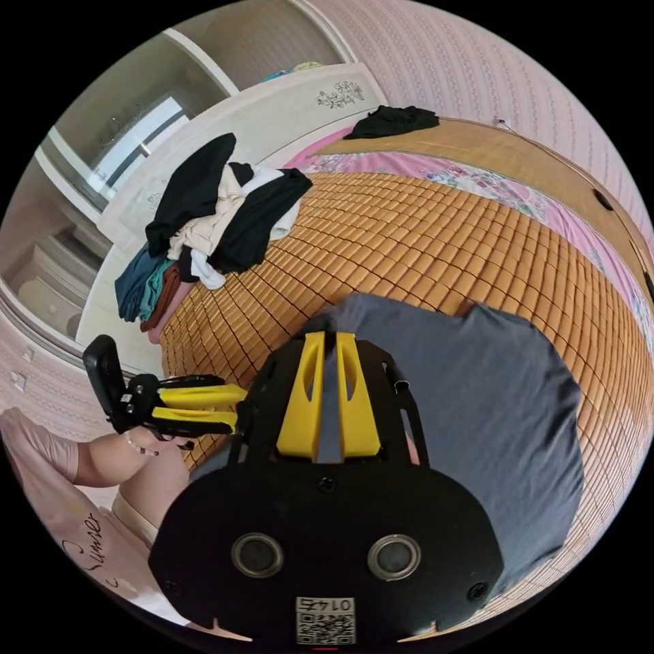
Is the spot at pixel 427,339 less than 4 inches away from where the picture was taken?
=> No.
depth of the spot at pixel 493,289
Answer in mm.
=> 189 millimeters.
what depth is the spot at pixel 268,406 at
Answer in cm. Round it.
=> 7 centimeters.
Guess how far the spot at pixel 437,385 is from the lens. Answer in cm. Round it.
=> 18 centimeters.
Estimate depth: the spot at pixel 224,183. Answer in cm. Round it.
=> 26 centimeters.
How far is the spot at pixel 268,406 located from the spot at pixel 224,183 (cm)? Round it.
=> 40 centimeters.
